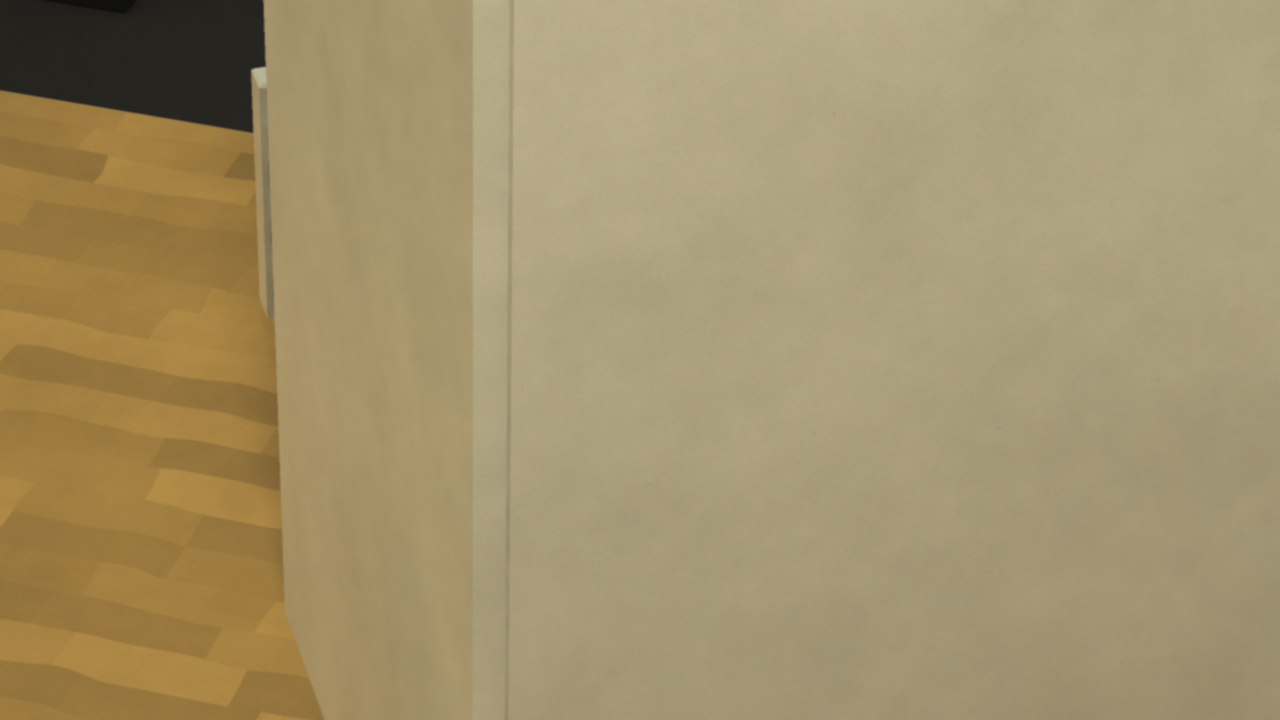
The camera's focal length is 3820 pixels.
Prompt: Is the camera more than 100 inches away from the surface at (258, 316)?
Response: No

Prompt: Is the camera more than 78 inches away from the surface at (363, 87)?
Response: No

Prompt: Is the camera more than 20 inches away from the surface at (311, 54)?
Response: Yes

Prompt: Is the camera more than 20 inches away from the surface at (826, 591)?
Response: Yes

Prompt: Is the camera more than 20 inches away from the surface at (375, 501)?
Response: Yes

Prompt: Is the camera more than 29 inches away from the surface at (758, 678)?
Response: Yes

